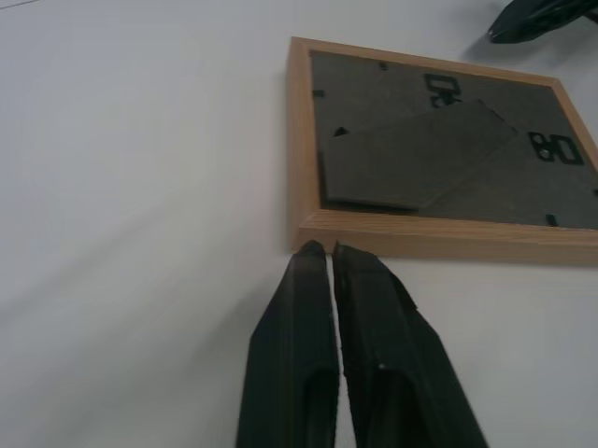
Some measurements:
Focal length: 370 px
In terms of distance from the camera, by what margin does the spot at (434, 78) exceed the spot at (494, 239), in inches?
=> Depth difference is 1.9 inches.
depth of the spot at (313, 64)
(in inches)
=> The camera is 7.2 inches from the spot at (313, 64).
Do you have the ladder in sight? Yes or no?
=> no
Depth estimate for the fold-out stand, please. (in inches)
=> The depth is 6.1 inches.
